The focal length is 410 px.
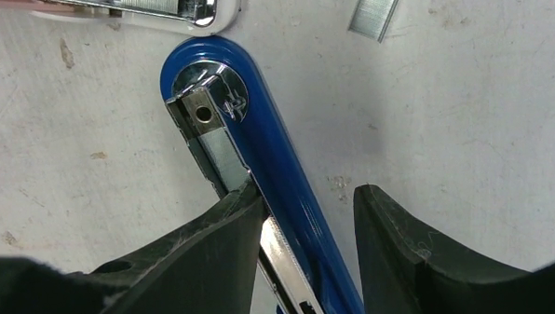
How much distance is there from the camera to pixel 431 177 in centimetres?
16.6

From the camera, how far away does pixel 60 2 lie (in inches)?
5.15

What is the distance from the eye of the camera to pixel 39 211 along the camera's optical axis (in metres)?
0.191

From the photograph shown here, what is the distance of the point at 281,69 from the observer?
0.504 ft

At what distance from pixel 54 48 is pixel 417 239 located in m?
0.148

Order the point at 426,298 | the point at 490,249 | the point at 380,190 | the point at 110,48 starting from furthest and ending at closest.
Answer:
the point at 490,249 → the point at 110,48 → the point at 380,190 → the point at 426,298

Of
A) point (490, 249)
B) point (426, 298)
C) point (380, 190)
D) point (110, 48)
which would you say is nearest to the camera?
point (426, 298)

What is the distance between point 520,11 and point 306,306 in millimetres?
138

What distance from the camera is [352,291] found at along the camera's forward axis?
7.26 inches

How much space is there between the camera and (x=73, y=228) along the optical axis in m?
0.193

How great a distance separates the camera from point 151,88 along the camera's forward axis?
0.530 ft

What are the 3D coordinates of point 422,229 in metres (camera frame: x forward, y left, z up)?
(0.094, -0.035, -0.017)

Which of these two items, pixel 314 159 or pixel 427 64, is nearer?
pixel 427 64

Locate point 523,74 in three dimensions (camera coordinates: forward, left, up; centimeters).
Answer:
(14.4, -9.4, 3.1)

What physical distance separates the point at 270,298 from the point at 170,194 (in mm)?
70

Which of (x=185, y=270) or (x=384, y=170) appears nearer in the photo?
(x=185, y=270)

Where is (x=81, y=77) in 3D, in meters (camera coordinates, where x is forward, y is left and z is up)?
(0.163, 0.076, 0.031)

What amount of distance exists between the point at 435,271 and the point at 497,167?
117 millimetres

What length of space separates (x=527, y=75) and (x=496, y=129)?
0.023m

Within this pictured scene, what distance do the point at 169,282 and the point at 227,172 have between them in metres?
0.086

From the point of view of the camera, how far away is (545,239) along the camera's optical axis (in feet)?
0.566

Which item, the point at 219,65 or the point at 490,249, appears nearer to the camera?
the point at 219,65

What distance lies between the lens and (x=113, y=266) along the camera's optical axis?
0.077 m
